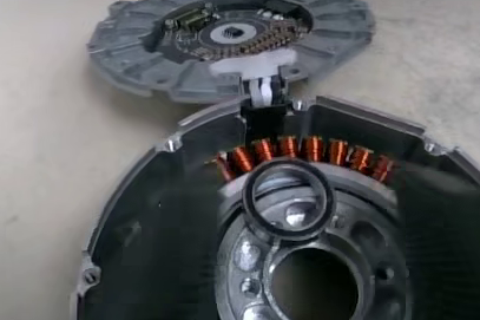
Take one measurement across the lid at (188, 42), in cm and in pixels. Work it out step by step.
Physical size ≈ 8.9 cm
Opposite edges: (96, 65), (358, 0)
Size in the image = sqrt((358 - 96)^2 + (65 - 0)^2) = 270 px
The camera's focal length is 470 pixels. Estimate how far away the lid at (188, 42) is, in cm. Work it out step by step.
Depth = focal length * physical size / size in the image = 470 * 8.9 / 270 = 15.5 cm
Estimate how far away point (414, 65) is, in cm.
16.7
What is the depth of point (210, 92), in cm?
12.1
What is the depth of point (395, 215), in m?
0.109
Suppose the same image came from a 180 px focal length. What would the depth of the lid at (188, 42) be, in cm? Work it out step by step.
Depth = focal length * physical size / size in the image = 180 * 8.9 / 270 = 5.9 cm
